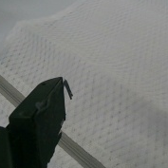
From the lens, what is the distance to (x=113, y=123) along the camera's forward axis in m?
0.179

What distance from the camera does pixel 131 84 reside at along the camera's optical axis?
7.76 inches

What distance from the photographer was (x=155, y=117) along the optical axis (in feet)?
0.559

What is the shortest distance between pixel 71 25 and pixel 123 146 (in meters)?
0.174

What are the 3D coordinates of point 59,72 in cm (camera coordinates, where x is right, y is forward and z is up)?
(-2.5, 22.8, 1.2)

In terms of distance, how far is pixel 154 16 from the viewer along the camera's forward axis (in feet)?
0.817

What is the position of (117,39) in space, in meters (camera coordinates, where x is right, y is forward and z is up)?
(0.040, 0.240, 0.053)

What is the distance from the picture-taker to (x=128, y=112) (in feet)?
0.592

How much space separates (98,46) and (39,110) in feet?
0.569

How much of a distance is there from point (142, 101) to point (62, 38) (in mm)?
132

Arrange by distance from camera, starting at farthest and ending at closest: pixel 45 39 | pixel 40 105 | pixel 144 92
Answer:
1. pixel 45 39
2. pixel 144 92
3. pixel 40 105

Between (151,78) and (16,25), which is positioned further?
(16,25)

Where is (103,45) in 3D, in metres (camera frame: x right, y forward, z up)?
(0.023, 0.239, 0.045)

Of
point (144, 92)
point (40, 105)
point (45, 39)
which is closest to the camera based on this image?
point (40, 105)

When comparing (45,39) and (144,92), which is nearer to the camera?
(144,92)

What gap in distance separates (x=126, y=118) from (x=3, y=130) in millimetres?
124

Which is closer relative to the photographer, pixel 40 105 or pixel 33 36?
pixel 40 105

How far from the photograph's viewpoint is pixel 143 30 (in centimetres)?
23.9

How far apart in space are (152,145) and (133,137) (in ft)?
0.055

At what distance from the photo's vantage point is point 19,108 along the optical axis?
7.8 cm

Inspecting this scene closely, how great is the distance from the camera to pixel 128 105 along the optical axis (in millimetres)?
184

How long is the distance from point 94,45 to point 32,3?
5.65 inches

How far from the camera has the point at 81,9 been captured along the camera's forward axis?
0.289 metres
